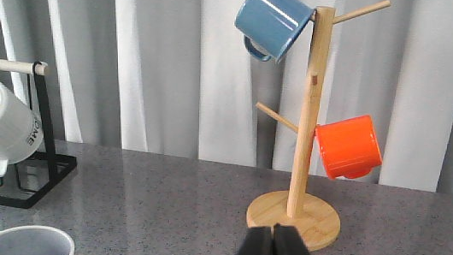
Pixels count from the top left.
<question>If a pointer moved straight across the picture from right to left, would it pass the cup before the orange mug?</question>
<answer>no</answer>
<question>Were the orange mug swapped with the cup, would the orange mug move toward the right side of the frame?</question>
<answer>no</answer>
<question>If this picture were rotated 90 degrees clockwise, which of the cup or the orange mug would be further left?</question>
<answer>the orange mug</answer>
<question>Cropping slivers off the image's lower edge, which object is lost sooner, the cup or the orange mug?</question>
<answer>the orange mug</answer>
